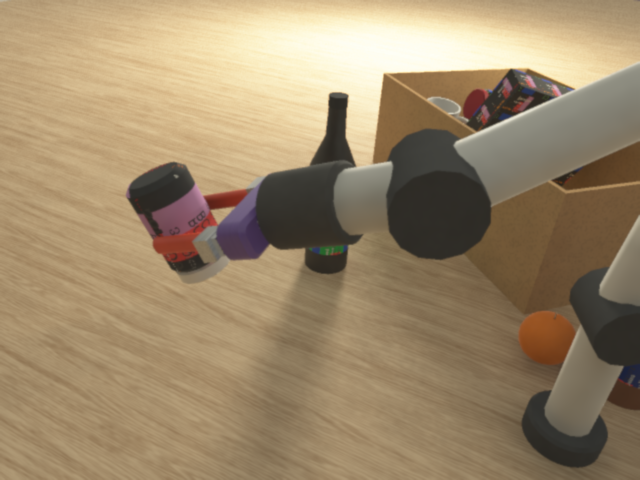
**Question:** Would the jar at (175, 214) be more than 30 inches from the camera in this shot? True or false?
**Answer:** False

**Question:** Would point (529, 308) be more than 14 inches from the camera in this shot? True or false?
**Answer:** True

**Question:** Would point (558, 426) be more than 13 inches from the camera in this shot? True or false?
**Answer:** True

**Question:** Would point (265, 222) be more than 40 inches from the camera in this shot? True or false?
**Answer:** False

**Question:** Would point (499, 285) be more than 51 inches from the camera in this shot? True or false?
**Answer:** False

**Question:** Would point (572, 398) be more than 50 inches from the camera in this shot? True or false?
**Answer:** False

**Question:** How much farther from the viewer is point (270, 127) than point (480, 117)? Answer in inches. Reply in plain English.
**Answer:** 17.5 inches farther.

